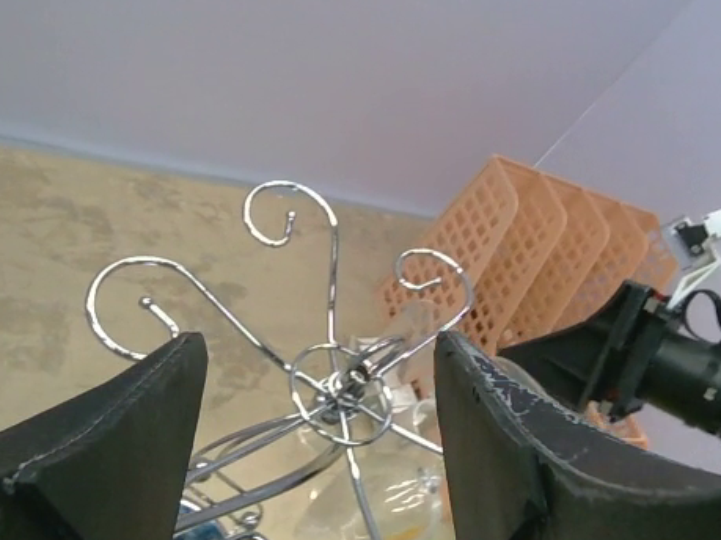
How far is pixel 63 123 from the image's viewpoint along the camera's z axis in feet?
2.415

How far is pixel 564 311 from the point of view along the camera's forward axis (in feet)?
2.850

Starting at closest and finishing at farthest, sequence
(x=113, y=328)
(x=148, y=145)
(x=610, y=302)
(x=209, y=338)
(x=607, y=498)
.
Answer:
(x=607, y=498) < (x=610, y=302) < (x=113, y=328) < (x=209, y=338) < (x=148, y=145)

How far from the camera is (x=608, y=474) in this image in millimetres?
67

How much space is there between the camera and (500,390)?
105mm

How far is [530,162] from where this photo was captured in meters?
1.097

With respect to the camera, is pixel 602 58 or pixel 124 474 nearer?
pixel 124 474

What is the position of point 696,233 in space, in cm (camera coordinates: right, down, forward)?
(23.3, -2.6, 42.2)

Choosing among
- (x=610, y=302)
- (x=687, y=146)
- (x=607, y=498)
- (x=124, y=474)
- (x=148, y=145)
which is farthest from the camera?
(x=687, y=146)

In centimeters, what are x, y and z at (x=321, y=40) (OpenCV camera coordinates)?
(-4.9, -28.9, 75.3)

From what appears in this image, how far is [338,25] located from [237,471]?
20.80 inches

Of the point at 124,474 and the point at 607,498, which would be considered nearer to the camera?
the point at 607,498

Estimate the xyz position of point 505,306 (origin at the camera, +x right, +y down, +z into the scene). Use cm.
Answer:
(18.0, 4.5, 76.6)

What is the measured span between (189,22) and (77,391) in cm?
41.8

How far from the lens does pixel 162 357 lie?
123mm

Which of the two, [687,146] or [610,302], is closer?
[610,302]

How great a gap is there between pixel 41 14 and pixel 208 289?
0.346 m

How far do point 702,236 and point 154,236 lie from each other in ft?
1.889

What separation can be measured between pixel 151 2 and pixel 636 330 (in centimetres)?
58.2

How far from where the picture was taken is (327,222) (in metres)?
0.925

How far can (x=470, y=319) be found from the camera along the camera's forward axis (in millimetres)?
814

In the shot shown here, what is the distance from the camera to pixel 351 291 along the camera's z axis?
854 millimetres

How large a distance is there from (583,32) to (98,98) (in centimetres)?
67.7
